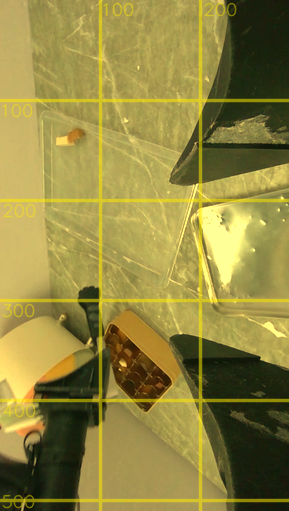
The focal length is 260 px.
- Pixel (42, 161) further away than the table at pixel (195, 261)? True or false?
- true
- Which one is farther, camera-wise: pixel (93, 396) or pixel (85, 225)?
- Pixel (85, 225) is the more distant one.
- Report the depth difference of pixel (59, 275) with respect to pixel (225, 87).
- Close to 67.4 cm.
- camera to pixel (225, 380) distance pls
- It's 9.8 cm away.
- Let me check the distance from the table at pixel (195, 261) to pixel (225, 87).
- approx 39.6 cm
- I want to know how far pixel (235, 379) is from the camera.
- Somewhere near 9.8 cm.
